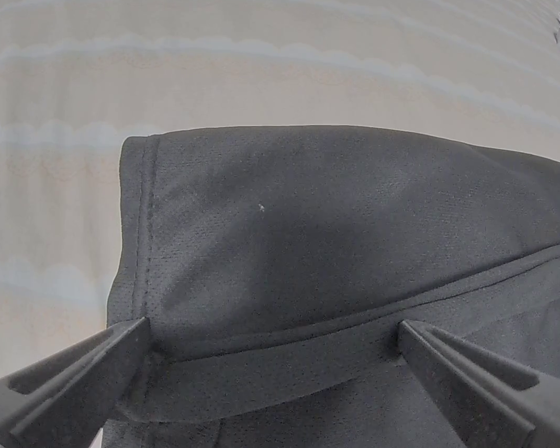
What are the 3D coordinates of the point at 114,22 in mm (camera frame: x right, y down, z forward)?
(-125, -149, 150)

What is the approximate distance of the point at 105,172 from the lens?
0.393 feet

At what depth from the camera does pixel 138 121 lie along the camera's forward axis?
0.427ft

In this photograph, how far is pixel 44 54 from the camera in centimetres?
13.3

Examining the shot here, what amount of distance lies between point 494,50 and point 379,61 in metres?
0.190

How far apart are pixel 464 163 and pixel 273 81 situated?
0.122 meters

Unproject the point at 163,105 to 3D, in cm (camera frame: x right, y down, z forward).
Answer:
(-6.6, -6.5, 13.5)

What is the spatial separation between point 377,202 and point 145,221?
98mm

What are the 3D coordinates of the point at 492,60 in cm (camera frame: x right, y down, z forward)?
(22.6, -16.4, 20.9)

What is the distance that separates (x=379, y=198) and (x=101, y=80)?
173 mm

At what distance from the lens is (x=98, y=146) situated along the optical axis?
4.83 inches

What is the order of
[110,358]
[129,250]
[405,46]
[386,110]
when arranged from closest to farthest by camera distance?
1. [110,358]
2. [129,250]
3. [386,110]
4. [405,46]

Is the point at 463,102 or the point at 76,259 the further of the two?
the point at 463,102

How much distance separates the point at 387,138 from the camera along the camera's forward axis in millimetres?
128

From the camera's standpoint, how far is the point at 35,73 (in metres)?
0.128

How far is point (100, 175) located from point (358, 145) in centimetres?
12.9

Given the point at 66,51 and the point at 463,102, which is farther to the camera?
the point at 463,102

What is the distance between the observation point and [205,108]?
0.455 feet

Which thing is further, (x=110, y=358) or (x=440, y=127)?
(x=440, y=127)

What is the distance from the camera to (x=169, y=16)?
0.518ft

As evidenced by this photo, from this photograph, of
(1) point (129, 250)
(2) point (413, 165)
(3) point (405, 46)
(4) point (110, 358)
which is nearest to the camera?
(4) point (110, 358)

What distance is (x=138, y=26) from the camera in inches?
5.95

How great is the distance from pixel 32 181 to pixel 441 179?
0.711ft
